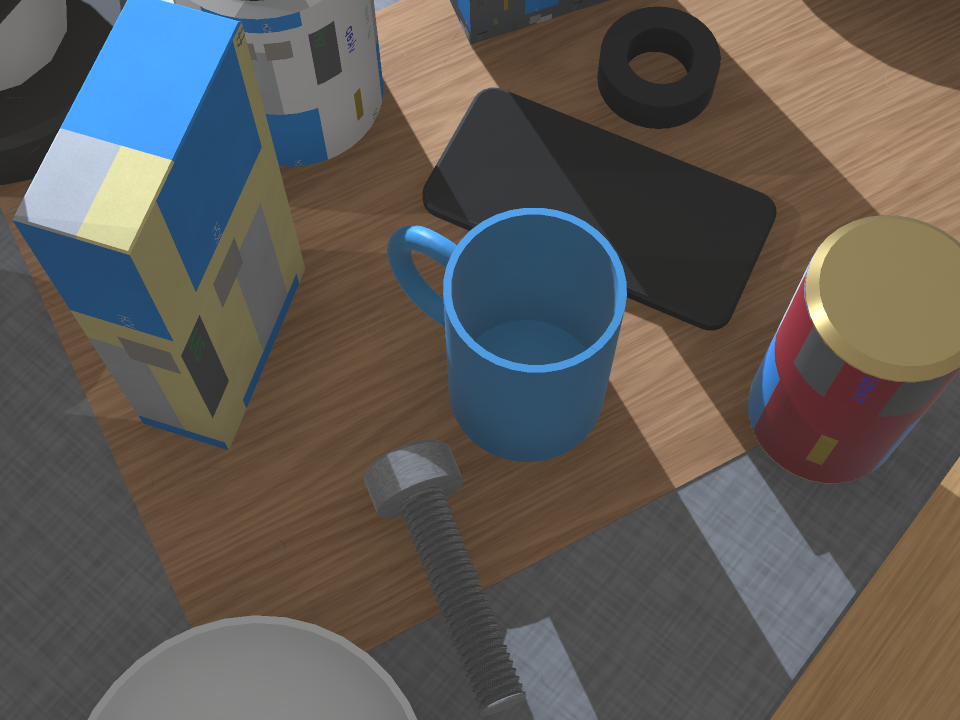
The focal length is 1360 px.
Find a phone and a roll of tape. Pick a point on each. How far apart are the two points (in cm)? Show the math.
Phone: pixel (615, 187), depth ≈ 63.1 cm
Roll of tape: pixel (666, 39), depth ≈ 66.0 cm
Gap across the image ≈ 8.0 cm
Depth gap = 66.0 − 63.1 = 2.9 cm
Straight-line distance = √(gap across the image² + depth gap²) = √(8.0² + 2.9²) = 8.5 cm
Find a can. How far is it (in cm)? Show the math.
Location: (860, 349)
Edges: (786, 313), (944, 389)
Size in the image = √((944 − 786)² + (389 − 313)²) = 175 px
Actual size ≈ 6.3 cm
Depth = focal length × actual size ÷ size in the image = 1360 × 6.3 ÷ 175 = 49.0 cm
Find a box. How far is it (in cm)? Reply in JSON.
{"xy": [170, 219], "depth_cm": 44.6}
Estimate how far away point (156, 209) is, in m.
0.432
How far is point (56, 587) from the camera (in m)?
0.566
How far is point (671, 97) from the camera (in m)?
0.638
